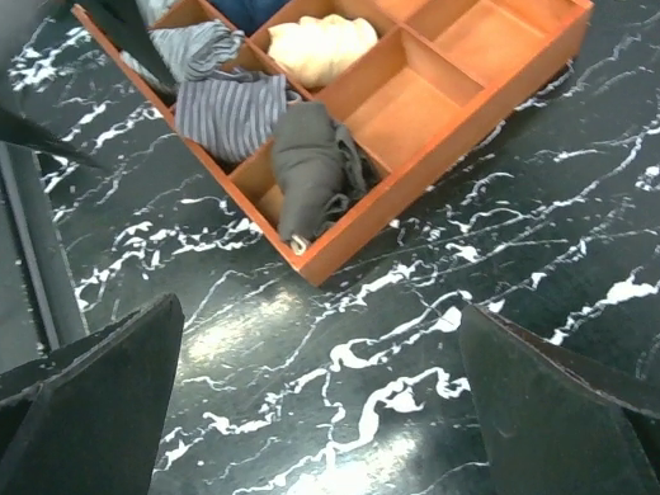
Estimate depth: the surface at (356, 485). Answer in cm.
around 31.6 cm

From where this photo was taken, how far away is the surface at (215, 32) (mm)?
around 383 mm

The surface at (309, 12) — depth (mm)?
around 398 mm

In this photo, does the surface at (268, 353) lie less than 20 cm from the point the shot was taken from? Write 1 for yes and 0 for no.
0

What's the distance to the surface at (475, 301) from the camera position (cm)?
around 33.2 cm

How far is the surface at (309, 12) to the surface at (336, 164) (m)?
around 0.150 m

